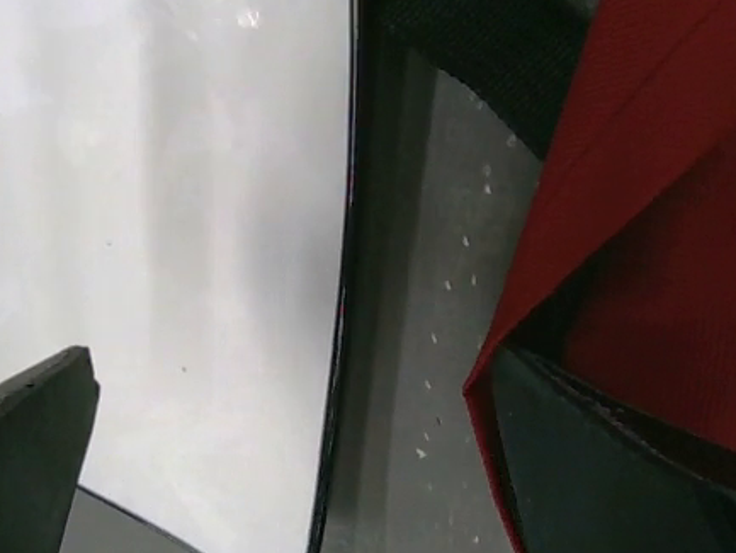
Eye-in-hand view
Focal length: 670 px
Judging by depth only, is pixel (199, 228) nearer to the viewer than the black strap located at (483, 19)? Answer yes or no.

no

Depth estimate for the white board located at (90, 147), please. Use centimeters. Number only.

19.5

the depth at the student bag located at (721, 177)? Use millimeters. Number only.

123

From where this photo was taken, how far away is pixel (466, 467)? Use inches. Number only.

7.4

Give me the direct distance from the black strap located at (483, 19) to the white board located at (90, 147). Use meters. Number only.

0.120

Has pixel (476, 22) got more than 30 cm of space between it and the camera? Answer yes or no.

no

